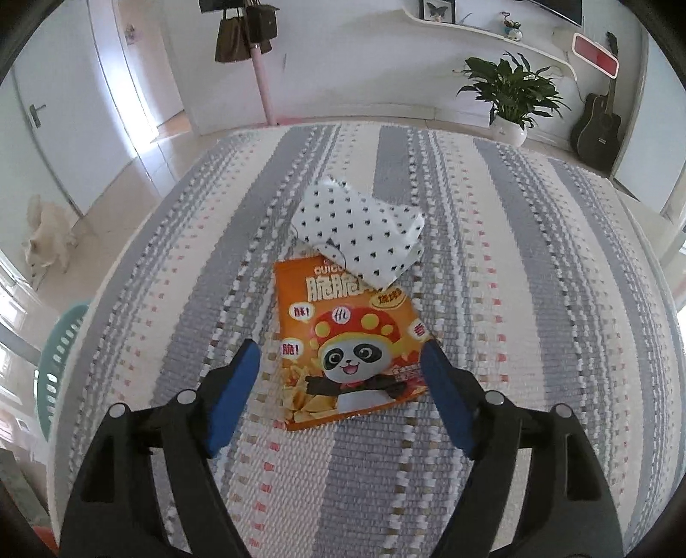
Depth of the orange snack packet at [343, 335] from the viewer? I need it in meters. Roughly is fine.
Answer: approximately 0.14 meters
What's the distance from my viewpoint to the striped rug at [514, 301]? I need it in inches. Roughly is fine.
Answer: approximately 6 inches
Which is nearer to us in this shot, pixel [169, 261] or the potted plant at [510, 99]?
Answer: pixel [169, 261]
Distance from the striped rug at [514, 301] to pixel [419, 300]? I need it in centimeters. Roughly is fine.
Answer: approximately 7 centimeters
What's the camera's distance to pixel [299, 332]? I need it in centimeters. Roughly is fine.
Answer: approximately 14 centimeters
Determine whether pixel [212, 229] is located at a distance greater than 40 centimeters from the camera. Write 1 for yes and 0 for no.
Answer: 0
